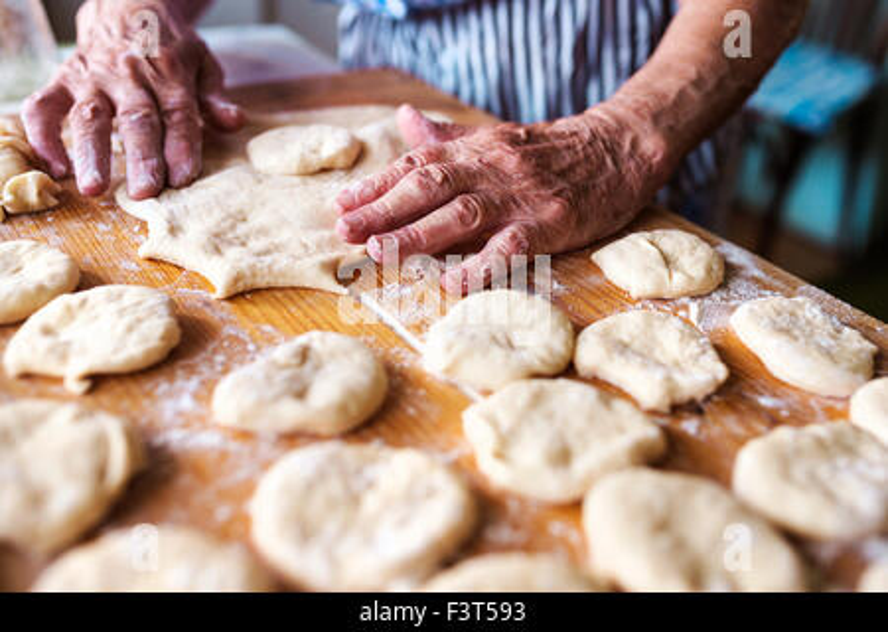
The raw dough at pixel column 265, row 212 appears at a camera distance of 553 millimeters.
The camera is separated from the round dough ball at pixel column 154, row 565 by 376 millimeters.
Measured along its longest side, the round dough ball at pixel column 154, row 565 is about 78 millimeters.
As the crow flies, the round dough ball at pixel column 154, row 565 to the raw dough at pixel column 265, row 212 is 227 millimeters.
